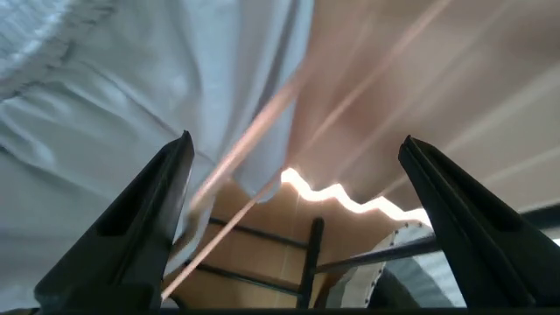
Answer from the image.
The z-distance from the camera to point (224, 213) is 0.985 metres.
Point (379, 297) appears at a camera distance of 0.714 metres.
Point (295, 203) has a depth from the camera of 1.012 metres.
Out of point (388, 292) and point (242, 257), closest to the camera is point (388, 292).
Along the camera's viewing axis, point (285, 249) is 0.964 metres out.
The z-distance from the camera to point (409, 283) is 0.745 metres.
